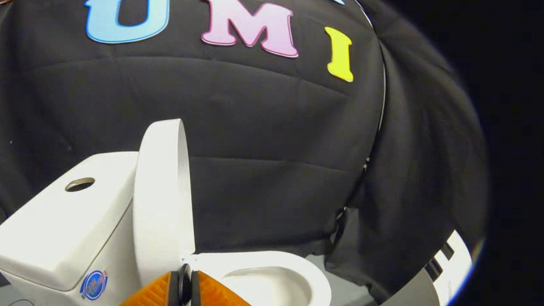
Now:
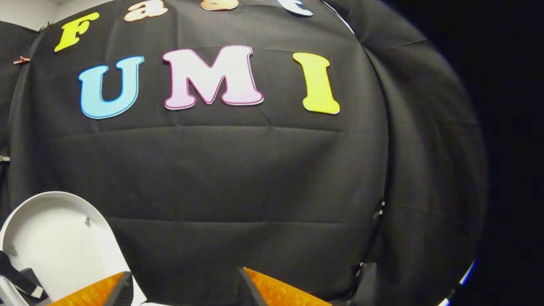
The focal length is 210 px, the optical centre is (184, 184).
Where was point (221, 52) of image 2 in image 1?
[263, 6]
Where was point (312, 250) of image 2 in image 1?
[315, 191]
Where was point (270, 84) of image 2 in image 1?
[304, 45]
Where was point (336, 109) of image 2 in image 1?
[350, 78]
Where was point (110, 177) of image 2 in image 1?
[126, 110]
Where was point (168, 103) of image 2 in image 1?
[206, 37]
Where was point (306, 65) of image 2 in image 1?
[334, 39]
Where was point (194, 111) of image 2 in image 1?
[232, 50]
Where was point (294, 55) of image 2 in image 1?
[326, 28]
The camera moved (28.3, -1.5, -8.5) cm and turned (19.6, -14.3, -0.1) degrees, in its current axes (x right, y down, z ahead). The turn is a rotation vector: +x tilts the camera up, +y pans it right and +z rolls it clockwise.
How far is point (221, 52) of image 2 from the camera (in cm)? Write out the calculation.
In image 1: (263, 6)
Lens distortion: too large to triangulate
Estimated depth ≈ 66.6 cm
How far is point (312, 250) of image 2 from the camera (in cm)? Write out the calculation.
In image 1: (315, 191)
Lens distortion: too large to triangulate
Estimated depth ≈ 70.5 cm
